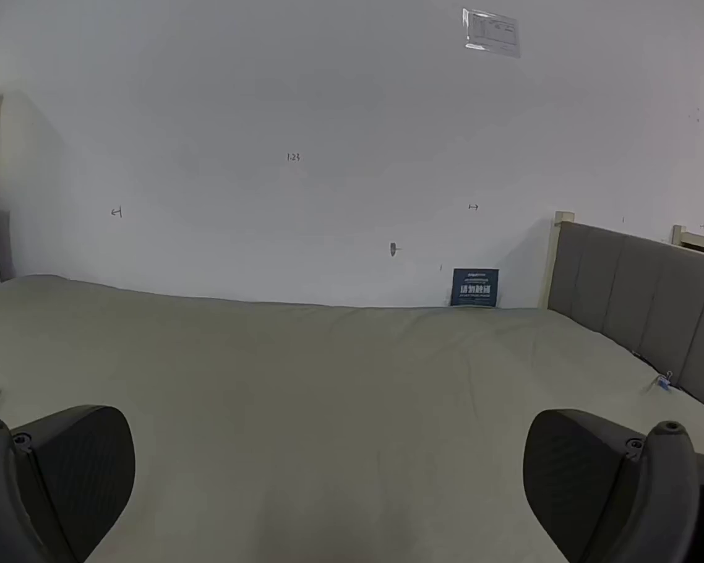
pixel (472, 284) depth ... 119 centimetres
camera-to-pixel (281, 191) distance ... 107 centimetres
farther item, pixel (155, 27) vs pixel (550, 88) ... pixel (550, 88)
